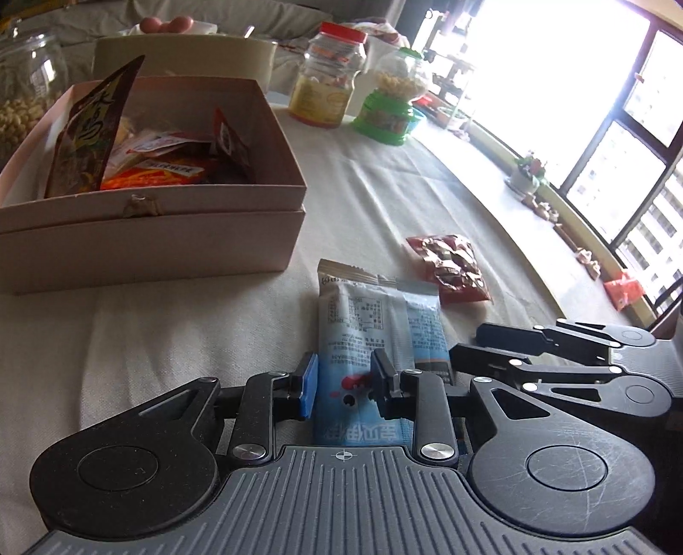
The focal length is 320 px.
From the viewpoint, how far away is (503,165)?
255.5 cm

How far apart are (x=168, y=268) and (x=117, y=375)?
0.229 feet

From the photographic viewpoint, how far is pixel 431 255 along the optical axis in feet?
0.825

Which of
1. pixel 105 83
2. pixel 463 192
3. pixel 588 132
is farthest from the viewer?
pixel 588 132

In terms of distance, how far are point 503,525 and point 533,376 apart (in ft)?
0.406

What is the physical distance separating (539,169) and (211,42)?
2647mm

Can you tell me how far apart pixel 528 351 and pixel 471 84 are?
346.5 cm

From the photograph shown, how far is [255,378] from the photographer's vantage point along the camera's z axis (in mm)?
95

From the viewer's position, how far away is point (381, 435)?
131 millimetres

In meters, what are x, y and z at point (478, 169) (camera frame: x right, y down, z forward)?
(1.109, -0.913, 2.310)

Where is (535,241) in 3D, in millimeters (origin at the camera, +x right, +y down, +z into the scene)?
(1264, -260, 1800)

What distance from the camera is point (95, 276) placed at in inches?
5.69

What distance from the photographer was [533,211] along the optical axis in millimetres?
2167

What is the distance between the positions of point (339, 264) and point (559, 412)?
15.3cm

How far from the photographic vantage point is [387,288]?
0.192 meters

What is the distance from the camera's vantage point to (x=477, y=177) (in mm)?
2172

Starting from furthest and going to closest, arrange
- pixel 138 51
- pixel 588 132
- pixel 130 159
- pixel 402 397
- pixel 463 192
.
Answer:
pixel 588 132
pixel 463 192
pixel 138 51
pixel 130 159
pixel 402 397

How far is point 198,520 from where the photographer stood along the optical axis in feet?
0.126

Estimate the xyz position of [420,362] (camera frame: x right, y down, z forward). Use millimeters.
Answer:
(43, 44, 168)

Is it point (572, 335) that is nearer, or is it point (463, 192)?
point (572, 335)

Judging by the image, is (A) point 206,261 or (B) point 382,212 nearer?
(A) point 206,261

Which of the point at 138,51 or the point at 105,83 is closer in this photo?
the point at 105,83

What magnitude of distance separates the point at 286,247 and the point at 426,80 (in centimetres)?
37.2
